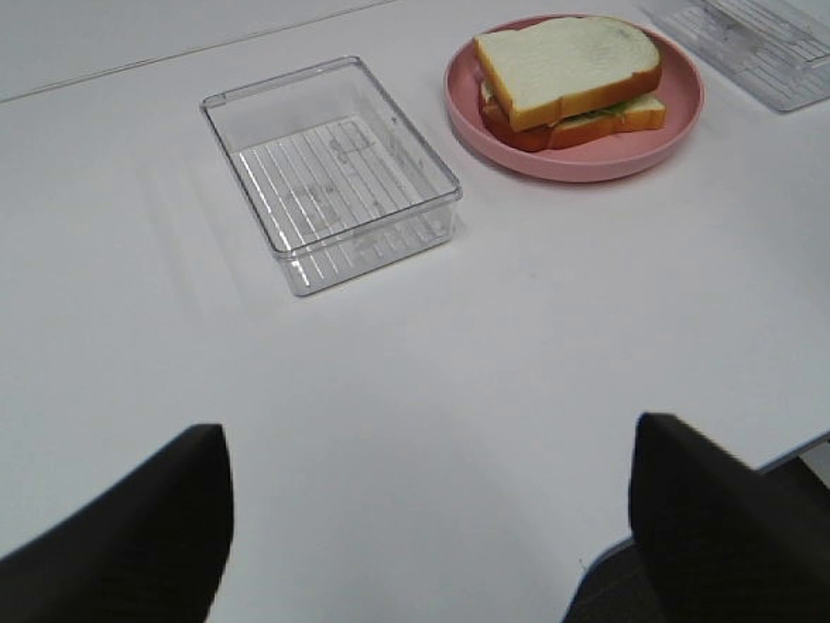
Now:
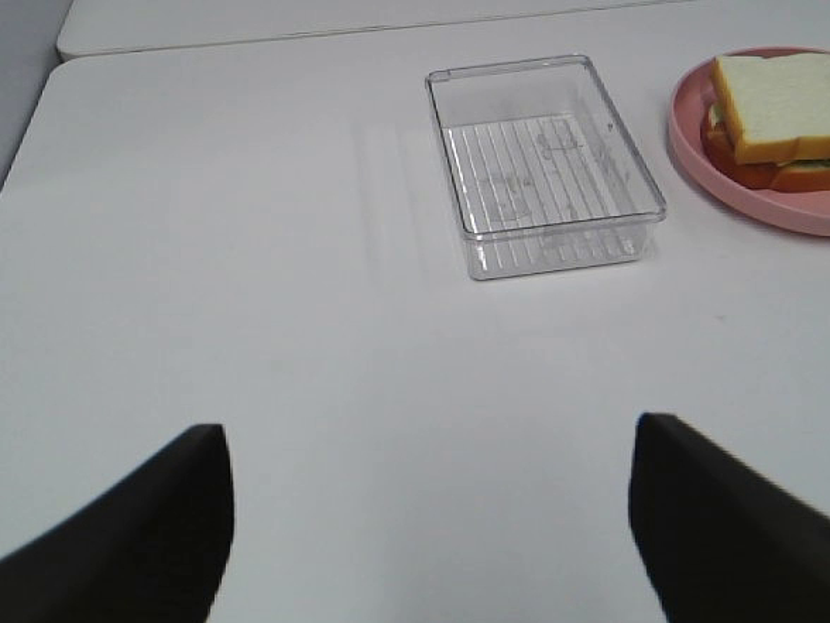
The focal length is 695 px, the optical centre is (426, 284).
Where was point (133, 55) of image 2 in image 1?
out of view
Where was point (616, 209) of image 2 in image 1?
[418, 196]
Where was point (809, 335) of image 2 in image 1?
[609, 271]
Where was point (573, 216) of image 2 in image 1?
[381, 212]
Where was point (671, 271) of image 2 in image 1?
[481, 244]
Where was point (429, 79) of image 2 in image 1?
[205, 106]
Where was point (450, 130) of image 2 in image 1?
[241, 153]
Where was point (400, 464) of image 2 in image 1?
[263, 501]
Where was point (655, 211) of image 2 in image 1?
[452, 190]
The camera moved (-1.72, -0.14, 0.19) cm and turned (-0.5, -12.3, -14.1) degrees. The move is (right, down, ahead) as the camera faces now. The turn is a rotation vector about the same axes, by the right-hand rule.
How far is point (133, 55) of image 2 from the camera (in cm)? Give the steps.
In image 1: out of view, so can't triangulate
Depth by eye ≈ 67.1 cm
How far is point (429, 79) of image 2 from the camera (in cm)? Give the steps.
In image 1: (205, 106)
Lens distortion: small
Without the rotation = (205, 106) rotated by (0.5, 12.3, 14.1) degrees = (407, 77)
Parallax in x = 407 - 429 = -22 px
Pixels from centre = 407 - 426 = -19 px
Depth = (focal length · move right - pixels from centre · move ahead) / parallax = (695 · (-1.72) - (-19) · 0.19) / (-22) = (-1195.4 - (-3.61)) / (-22) = -1191.79 / (-22) = 54.2 cm
